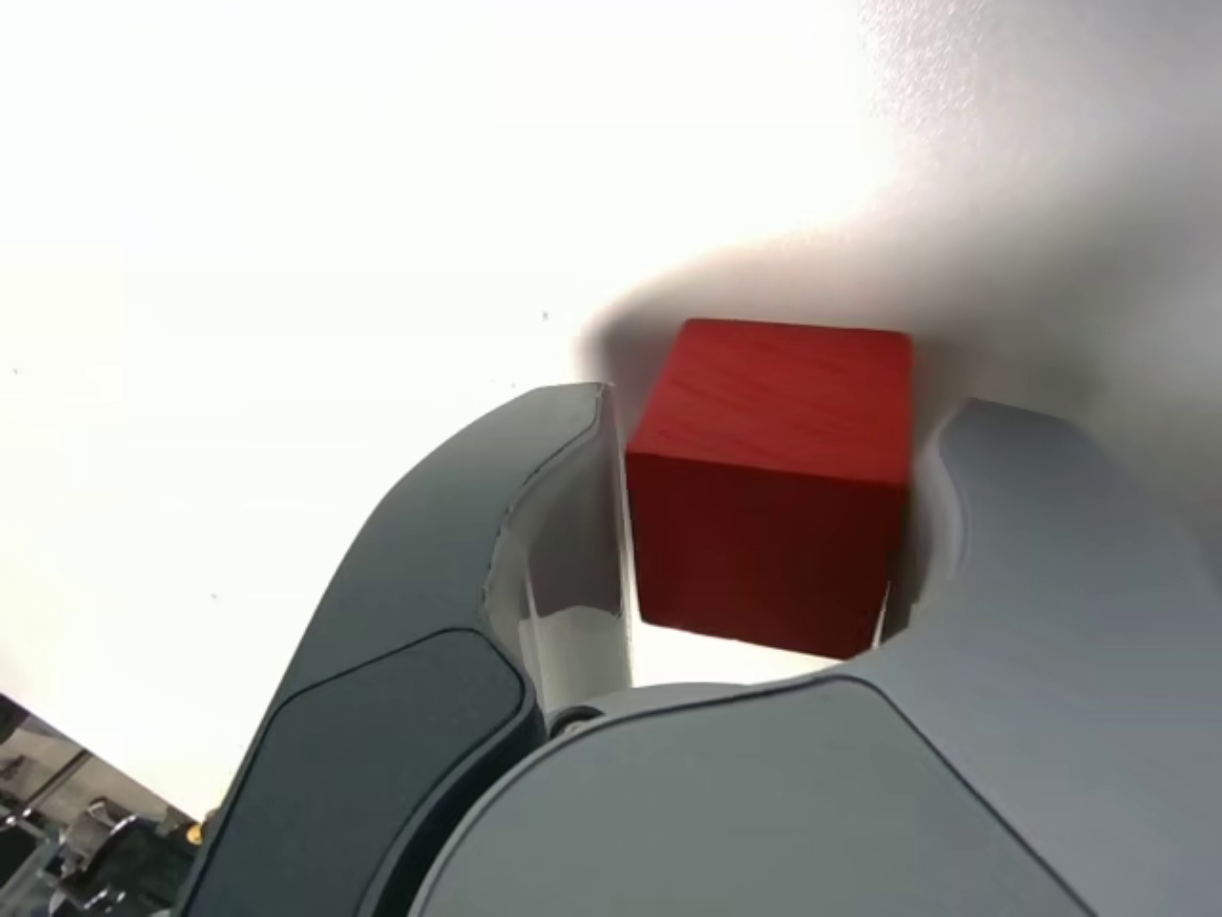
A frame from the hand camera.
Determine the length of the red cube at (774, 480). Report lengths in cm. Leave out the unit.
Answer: 5.4
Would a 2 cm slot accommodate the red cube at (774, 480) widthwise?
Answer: no
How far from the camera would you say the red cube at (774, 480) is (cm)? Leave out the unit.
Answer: 10.1
